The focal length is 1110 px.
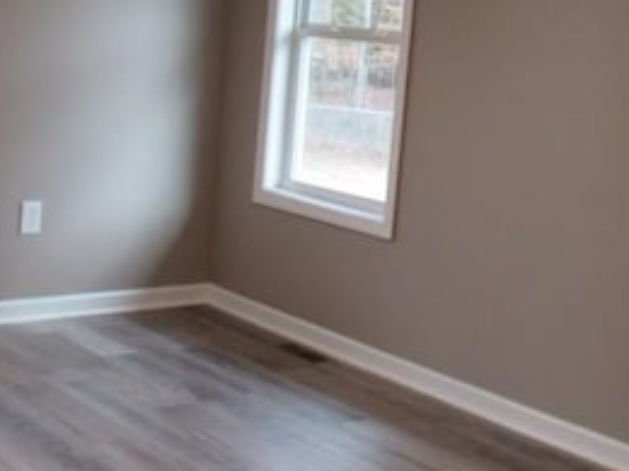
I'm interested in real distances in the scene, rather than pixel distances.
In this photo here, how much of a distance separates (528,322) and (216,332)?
4.71 feet

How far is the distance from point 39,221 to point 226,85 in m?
1.00

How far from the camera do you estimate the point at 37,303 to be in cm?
457

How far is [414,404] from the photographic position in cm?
392

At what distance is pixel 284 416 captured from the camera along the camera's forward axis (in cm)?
370

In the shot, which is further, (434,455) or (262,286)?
(262,286)

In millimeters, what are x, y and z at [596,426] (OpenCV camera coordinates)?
(898, 608, 3529)

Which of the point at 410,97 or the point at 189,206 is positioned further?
the point at 189,206

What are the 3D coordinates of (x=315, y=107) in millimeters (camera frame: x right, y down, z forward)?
(7, -541, 4669)

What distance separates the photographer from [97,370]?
4016 millimetres

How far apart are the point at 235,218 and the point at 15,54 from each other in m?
1.18

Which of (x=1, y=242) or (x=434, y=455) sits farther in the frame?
(x=1, y=242)

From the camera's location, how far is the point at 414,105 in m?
4.06

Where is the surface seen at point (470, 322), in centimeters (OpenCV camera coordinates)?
(55, 30, 390)

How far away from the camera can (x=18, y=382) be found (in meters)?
3.83

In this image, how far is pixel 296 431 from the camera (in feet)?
11.8

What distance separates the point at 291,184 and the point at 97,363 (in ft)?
3.79

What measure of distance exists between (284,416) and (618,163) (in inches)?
53.4

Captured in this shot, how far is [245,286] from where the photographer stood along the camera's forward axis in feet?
16.0

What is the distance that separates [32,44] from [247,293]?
1.38m

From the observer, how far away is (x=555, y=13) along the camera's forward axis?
3548 millimetres
